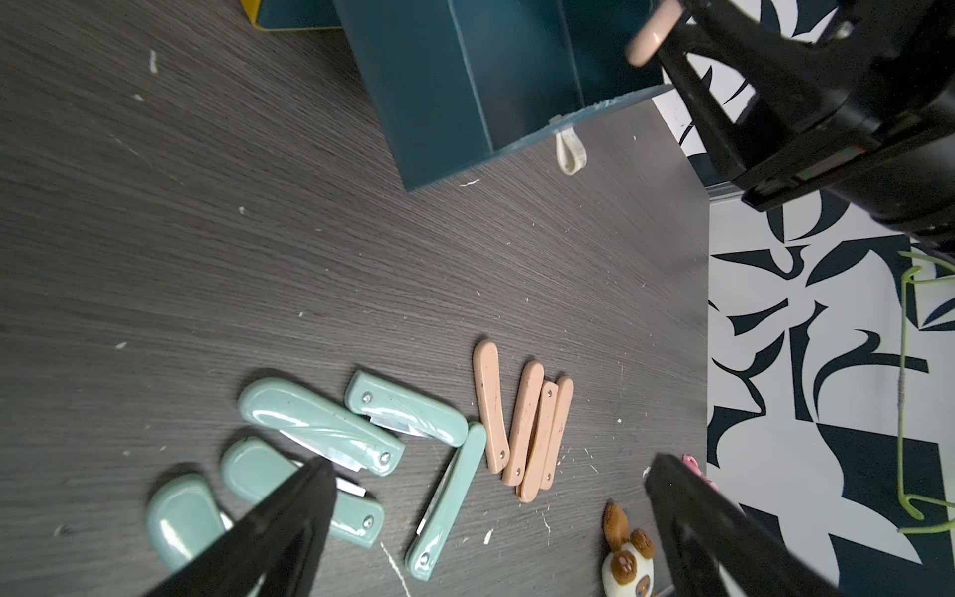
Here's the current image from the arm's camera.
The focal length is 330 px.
[request] How far must I translate sideways so my jaws align with the teal knife at column 276, row 405? Round it.
[reply] left by 11 centimetres
[request] gripper pushed 4 centimetres where it points... still short of the teal knife at column 276, row 405?
[reply] yes
